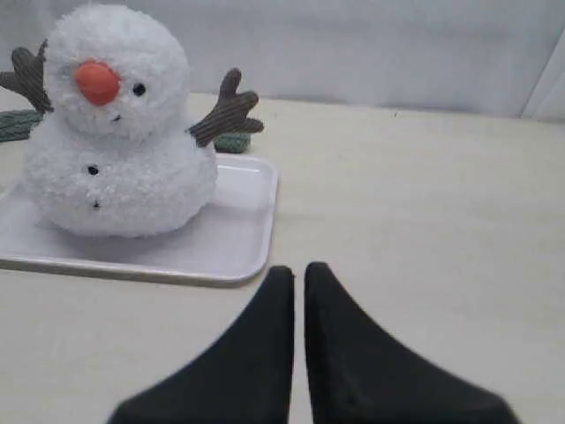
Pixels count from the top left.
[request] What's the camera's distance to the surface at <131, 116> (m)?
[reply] 0.313 m
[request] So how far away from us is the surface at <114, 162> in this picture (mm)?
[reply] 332 mm
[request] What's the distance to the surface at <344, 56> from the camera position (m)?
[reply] 0.644 m
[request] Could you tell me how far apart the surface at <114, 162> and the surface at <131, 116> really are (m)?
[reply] 0.042 m
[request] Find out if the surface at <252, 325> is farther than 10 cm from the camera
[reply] no
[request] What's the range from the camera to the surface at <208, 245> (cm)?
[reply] 39.5 cm
